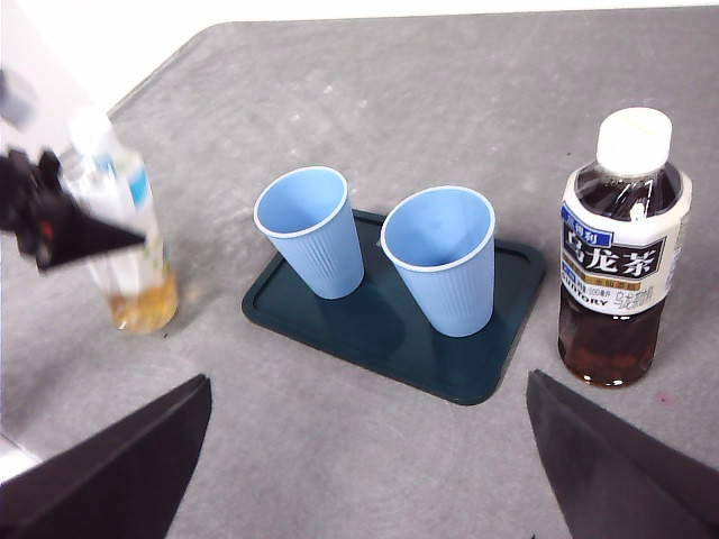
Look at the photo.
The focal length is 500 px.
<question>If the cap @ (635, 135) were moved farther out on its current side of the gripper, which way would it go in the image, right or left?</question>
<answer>right</answer>
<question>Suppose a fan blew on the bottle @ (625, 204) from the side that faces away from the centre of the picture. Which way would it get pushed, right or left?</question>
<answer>left</answer>
